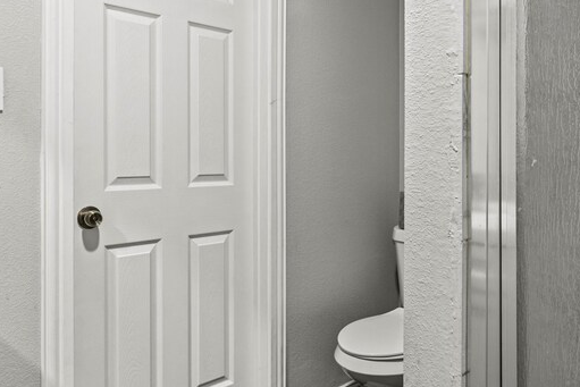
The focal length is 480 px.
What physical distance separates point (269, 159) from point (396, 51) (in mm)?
937

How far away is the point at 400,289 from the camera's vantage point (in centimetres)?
214

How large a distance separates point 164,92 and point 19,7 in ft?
1.40

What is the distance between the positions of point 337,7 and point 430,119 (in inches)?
50.3

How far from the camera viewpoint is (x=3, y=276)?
121 centimetres

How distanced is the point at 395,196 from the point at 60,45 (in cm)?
148

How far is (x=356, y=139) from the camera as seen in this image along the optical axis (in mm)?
1999

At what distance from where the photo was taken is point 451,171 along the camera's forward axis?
0.75 meters

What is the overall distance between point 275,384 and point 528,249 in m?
1.24

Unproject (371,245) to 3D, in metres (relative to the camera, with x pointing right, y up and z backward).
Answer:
(0.36, -0.23, -2.08)

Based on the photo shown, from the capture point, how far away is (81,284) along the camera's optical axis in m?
1.34

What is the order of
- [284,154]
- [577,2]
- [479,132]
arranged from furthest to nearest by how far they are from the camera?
[284,154], [479,132], [577,2]

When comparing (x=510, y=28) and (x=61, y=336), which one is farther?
(x=61, y=336)

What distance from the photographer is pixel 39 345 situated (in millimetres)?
1278

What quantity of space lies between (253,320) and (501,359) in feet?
3.68

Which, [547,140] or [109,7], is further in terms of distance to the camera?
[109,7]

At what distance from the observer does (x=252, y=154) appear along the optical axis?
1719 millimetres

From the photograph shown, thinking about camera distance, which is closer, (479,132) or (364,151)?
(479,132)

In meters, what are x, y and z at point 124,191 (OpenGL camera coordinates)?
(-0.49, 0.01, -1.43)

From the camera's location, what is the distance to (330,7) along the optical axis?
1874mm

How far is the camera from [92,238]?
1368mm

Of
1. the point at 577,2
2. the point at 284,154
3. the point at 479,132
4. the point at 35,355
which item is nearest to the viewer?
the point at 577,2

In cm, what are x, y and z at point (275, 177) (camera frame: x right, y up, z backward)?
(-5, 6, -168)
